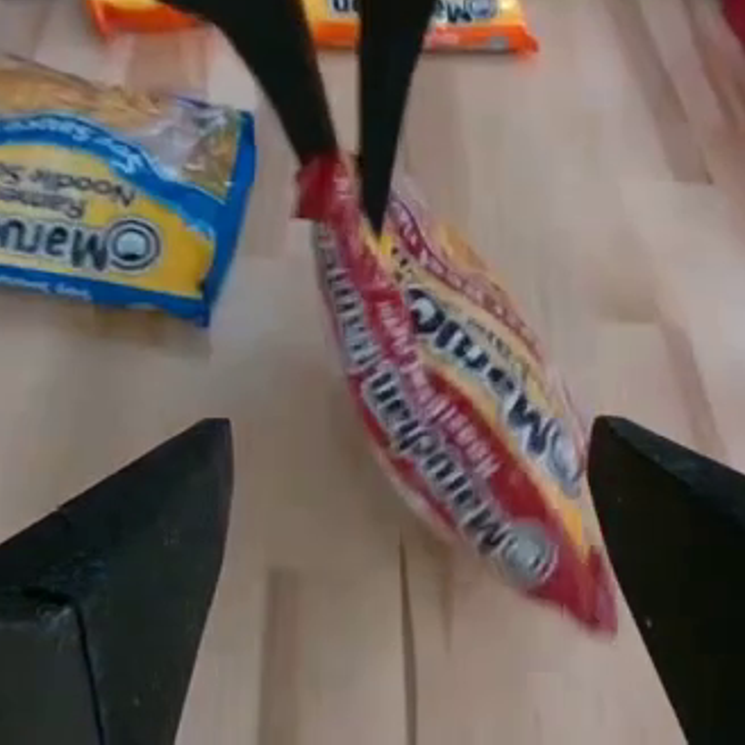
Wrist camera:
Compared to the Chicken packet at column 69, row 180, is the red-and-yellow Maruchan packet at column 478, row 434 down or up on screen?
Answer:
down
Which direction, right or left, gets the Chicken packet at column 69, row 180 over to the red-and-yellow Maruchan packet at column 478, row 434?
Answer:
right
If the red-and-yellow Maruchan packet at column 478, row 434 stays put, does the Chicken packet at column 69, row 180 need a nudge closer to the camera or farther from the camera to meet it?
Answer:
closer
